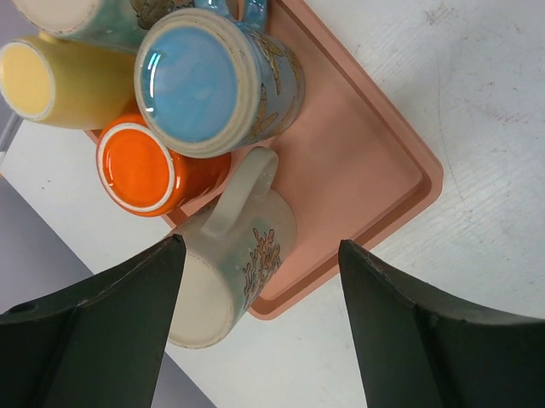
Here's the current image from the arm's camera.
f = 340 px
If y coordinates were measured upward from the bottom edge of the photo, which of the blue mug located at (220, 85) or the orange mug located at (146, 178) would have the larger y?
=> the blue mug
Hooking the orange mug located at (146, 178) and towing it rightward across the picture would take it which way, away from the centre or toward the centre?
=> toward the centre
A puck slides from the orange mug located at (146, 178) horizontally toward the left border of the image. Will it go over the image's central vertical line?
=> no
